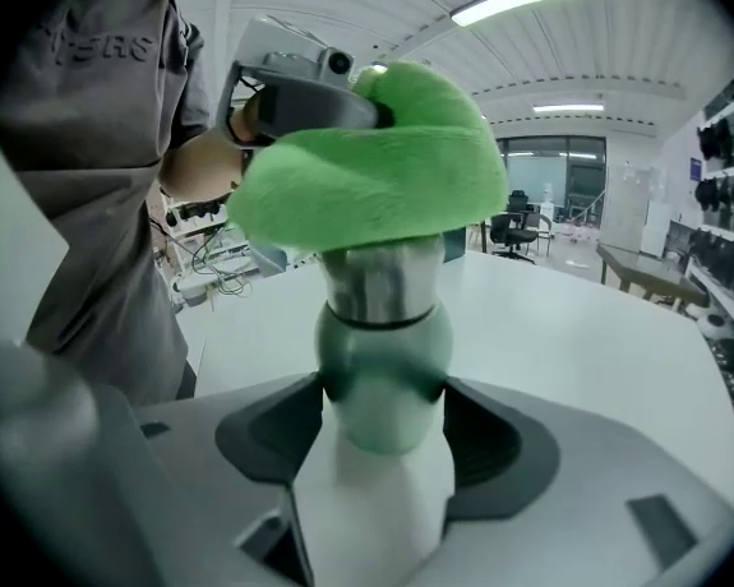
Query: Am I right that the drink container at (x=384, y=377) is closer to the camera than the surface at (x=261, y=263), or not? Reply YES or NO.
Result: YES
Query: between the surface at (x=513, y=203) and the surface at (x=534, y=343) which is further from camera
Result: The surface at (x=513, y=203)
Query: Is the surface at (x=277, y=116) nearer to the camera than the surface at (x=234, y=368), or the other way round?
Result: The surface at (x=277, y=116)
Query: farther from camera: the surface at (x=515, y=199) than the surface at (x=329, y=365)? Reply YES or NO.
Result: YES
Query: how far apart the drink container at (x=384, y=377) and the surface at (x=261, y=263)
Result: 950 mm
